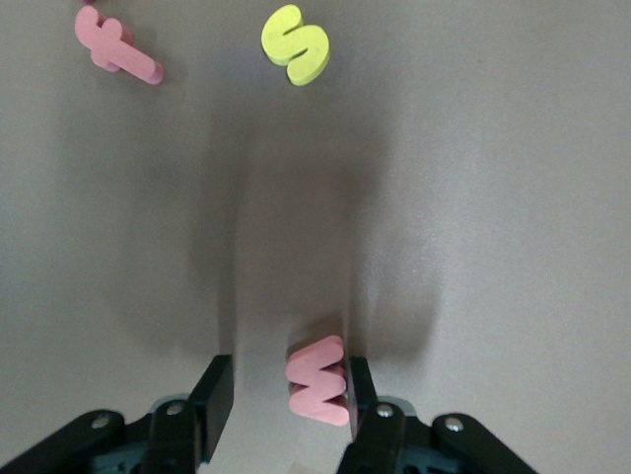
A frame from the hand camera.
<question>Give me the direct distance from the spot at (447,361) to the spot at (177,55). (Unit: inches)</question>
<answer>About 6.4 inches</answer>
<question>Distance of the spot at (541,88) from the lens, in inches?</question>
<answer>About 5.6 inches</answer>
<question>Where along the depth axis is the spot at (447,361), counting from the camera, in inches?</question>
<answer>About 6.2 inches</answer>
